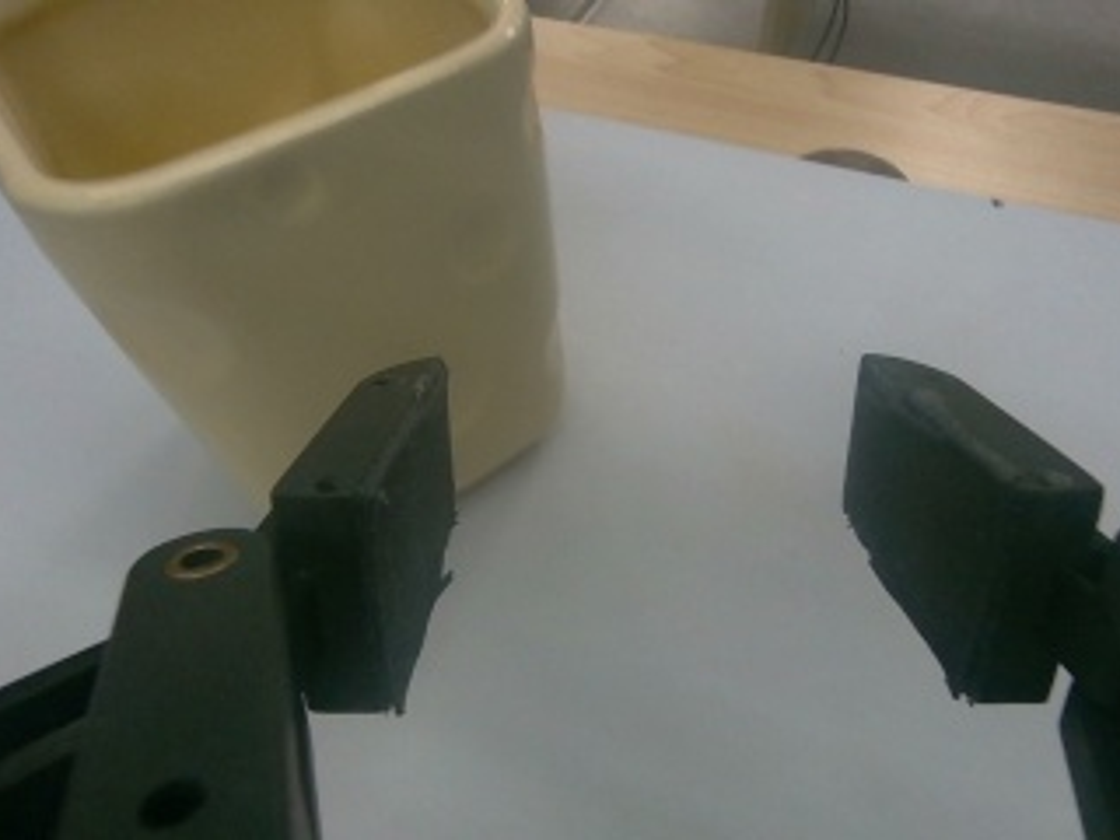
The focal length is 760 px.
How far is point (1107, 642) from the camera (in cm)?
6.9
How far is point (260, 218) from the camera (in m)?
0.114
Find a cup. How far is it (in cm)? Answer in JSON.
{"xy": [260, 159], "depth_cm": 10.8}
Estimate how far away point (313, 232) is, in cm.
12.0
